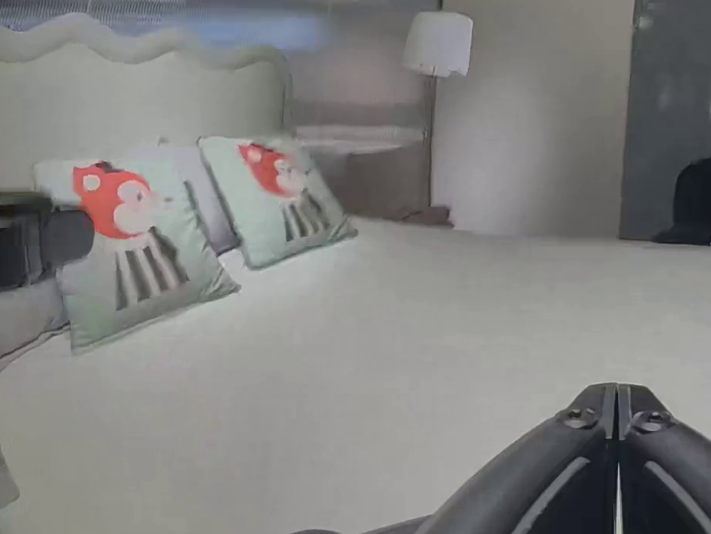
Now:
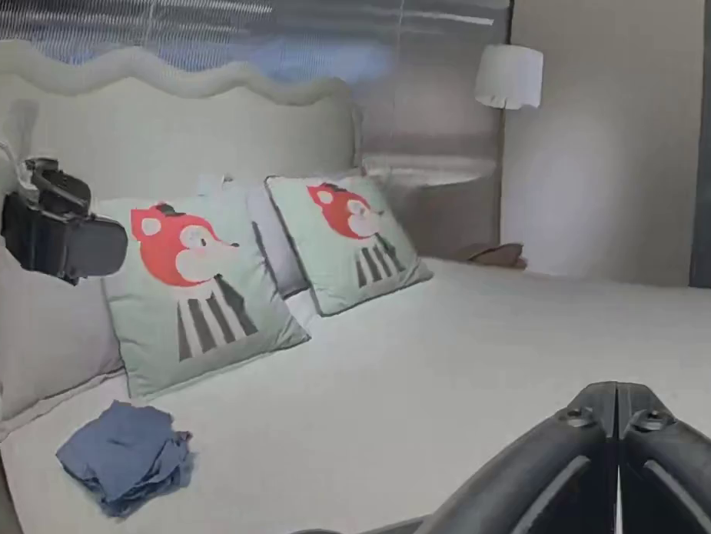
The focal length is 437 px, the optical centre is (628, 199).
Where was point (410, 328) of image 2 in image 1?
[333, 279]
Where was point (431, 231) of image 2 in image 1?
[362, 197]
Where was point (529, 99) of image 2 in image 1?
[458, 66]
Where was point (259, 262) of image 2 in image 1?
[191, 217]
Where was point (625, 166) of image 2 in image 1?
[553, 135]
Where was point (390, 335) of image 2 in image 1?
[315, 285]
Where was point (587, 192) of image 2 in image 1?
[516, 161]
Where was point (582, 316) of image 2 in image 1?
[498, 267]
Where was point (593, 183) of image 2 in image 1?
[521, 152]
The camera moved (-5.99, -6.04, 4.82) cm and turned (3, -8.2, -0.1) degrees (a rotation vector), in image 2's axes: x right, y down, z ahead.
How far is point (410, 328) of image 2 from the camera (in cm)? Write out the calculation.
In image 1: (333, 279)
Lens distortion: too large to triangulate
Depth ~ 88.2 cm
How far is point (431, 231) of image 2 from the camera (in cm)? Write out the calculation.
In image 1: (362, 197)
Lens distortion: too large to triangulate
Depth ~ 221.1 cm
